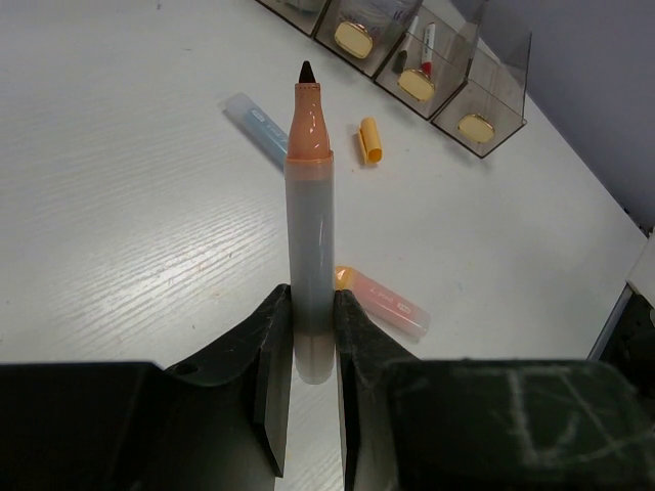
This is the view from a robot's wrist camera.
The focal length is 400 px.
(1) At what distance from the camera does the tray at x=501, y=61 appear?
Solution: About 0.604 m
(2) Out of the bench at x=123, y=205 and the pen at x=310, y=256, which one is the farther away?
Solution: The bench
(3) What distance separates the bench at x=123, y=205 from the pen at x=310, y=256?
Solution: About 0.200 m
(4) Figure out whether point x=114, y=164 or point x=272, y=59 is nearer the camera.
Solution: Point x=114, y=164
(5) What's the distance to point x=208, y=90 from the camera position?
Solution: About 0.337 m
